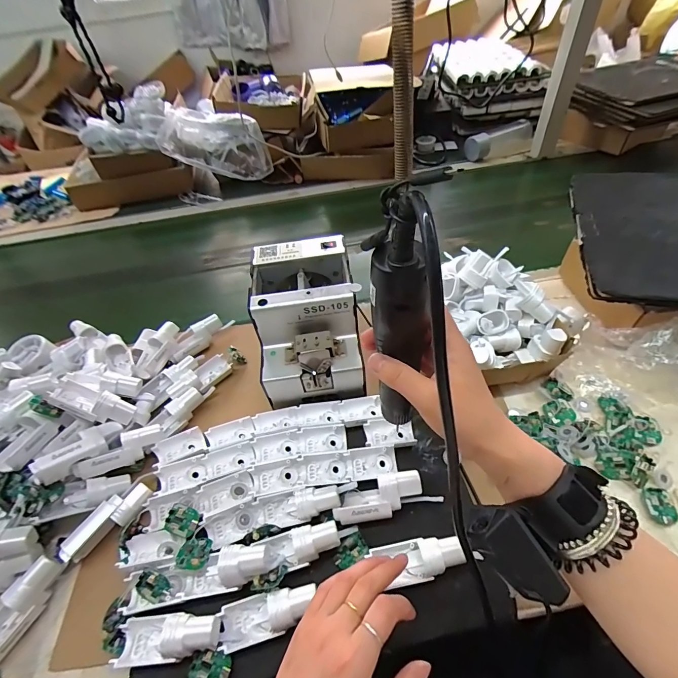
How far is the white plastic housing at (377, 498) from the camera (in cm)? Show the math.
Edge pixels: (335, 520), (419, 476)
Actual size: about 9.9 cm
Size in the image = sqrt((419 - 335)^2 + (520 - 476)^2) = 95 px
Focal length: about 370 px
Distance from the camera = focal length * actual size / size in the image = 370 * 9.9 / 95 = 38.6 cm
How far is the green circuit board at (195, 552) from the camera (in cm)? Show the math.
Edge pixels: (176, 553), (210, 553)
Actual size: about 3.3 cm
Size in the image = 210 - 176 = 34 px
Distance from the camera = focal length * actual size / size in the image = 370 * 3.3 / 34 = 35.9 cm
